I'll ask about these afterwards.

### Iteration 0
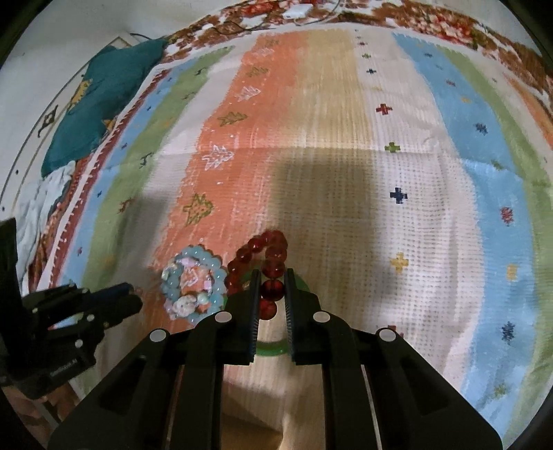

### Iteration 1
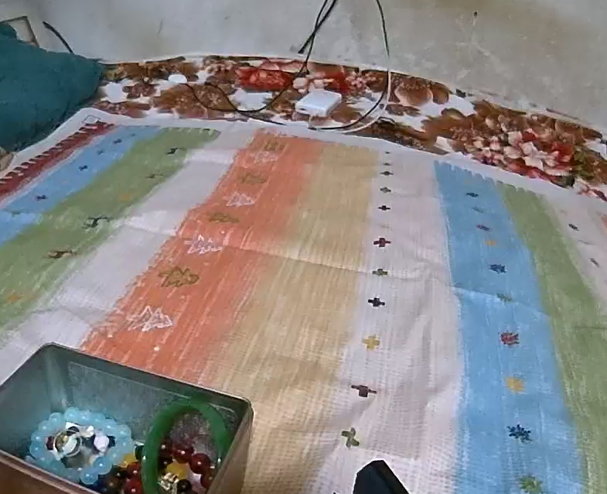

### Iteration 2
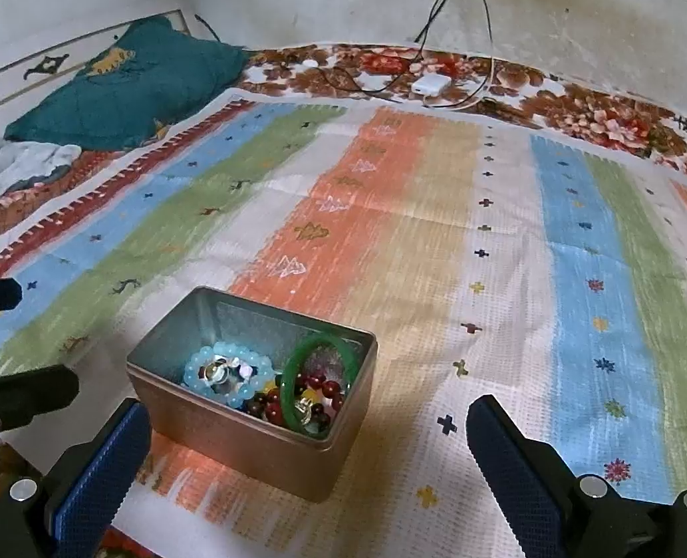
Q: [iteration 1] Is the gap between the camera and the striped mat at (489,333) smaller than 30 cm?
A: Nope.
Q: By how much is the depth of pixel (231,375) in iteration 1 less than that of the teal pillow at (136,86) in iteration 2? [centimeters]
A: 41.7
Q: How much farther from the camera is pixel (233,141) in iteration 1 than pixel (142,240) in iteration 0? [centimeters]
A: 59.8
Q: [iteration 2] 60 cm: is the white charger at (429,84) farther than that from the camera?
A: Yep.
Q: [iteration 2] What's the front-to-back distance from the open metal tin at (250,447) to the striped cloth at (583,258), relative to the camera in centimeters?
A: 21.7
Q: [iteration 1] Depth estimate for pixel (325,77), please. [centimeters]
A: 112.8
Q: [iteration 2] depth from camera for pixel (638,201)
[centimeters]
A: 56.7
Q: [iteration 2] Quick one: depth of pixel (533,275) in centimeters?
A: 40.7
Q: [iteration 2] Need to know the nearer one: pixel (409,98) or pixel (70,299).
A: pixel (70,299)
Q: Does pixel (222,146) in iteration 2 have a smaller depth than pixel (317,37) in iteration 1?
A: Yep.
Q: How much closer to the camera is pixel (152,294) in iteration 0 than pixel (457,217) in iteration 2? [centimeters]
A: 31.2
